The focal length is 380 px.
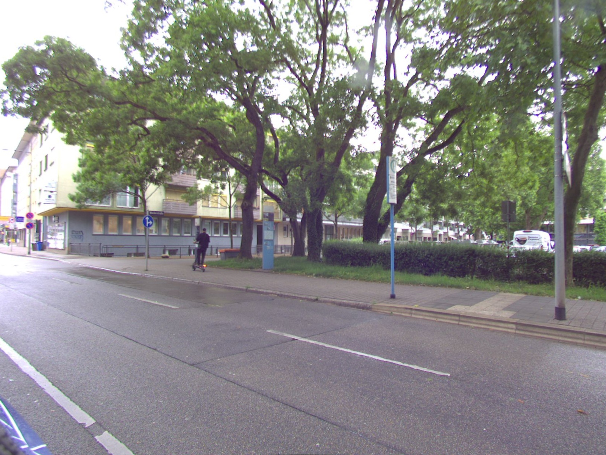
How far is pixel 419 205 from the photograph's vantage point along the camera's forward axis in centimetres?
2225

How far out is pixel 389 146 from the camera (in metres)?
19.9

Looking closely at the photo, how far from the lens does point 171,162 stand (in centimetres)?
2404

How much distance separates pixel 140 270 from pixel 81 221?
18.2 m

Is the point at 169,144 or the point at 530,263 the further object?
the point at 169,144

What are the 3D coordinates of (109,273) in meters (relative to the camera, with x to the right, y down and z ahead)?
(-9.11, 2.11, 17.92)

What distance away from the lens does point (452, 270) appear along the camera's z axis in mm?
13657

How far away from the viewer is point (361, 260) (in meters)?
16.2

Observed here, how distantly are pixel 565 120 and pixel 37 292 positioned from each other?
13.1 metres

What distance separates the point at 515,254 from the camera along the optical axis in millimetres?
12766

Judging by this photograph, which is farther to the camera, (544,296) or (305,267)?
(305,267)

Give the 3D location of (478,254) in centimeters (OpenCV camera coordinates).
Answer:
(636, 97, 1362)

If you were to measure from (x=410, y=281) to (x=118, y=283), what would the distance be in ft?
32.4

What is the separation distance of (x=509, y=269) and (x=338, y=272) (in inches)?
234

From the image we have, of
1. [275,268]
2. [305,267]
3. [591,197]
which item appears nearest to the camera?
[305,267]

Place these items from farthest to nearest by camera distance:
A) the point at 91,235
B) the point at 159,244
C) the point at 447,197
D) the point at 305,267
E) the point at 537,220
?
the point at 537,220
the point at 159,244
the point at 91,235
the point at 447,197
the point at 305,267

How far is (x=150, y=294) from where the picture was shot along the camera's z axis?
1071 cm

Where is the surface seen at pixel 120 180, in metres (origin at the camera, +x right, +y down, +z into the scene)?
(-12.30, -3.07, 25.62)

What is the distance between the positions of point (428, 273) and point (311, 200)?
8.35 m

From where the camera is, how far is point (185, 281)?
46.1 feet

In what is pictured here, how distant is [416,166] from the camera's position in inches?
697

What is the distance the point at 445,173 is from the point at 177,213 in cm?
2727

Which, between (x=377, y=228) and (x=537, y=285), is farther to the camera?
(x=377, y=228)
